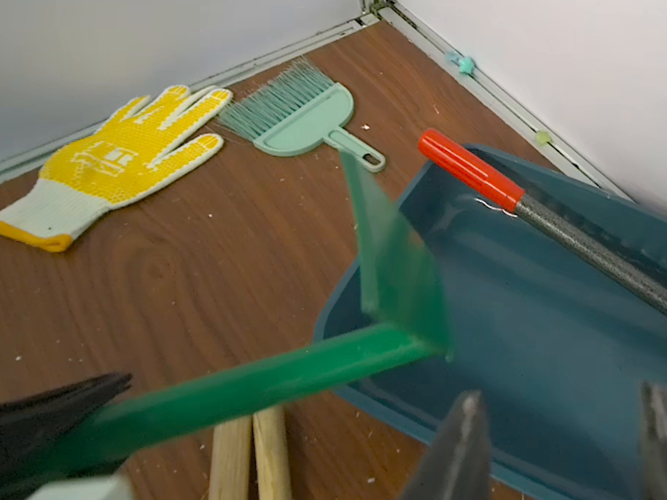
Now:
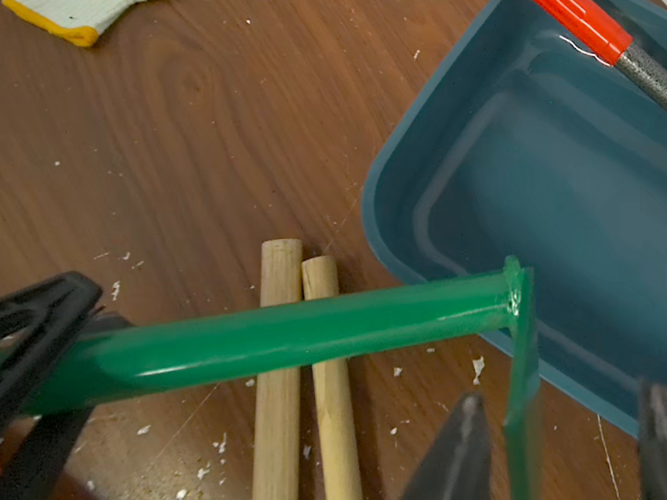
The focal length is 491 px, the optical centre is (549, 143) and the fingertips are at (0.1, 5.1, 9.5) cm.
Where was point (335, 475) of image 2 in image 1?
out of view
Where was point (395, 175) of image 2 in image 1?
[338, 326]
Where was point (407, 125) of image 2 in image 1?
[346, 282]
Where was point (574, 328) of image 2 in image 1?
[499, 438]
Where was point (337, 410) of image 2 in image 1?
out of view
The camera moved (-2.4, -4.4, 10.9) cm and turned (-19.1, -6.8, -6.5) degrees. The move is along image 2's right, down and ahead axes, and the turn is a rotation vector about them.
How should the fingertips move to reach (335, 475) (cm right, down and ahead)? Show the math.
Same point in image 1: out of view, so can't triangulate
Depth by eye ≈ 28.8 cm
Right of the camera ≈ -12.7 cm
Down from the camera ≈ 18.3 cm
From the fingertips = (right, down, depth) − fingertips = (-12.7, 18.3, 28.8) − (0.1, 5.1, 9.5) = (-12.8, 13.2, 19.3) cm
Between the fingers? no
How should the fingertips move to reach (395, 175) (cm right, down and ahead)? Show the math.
Same point in image 1: (338, 326)
Lens distortion: small, but non-square pixels can throw off triangulation
Depth by eye ≈ 32.1 cm
Right of the camera = (x − centre x) × depth ÷ focal length = (395 − 549) × 32.1 ÷ 491 = -10.1 cm
Down from the camera = (y − centre y) × depth ÷ focal length = (175 − 143) × 32.1 ÷ 491 = 2.1 cm
From the fingertips = (right, down, depth) − fingertips = (-10.1, 2.1, 32.1) − (0.1, 5.1, 9.5) = (-10.2, -3.0, 22.6) cm
Between the fingers? no
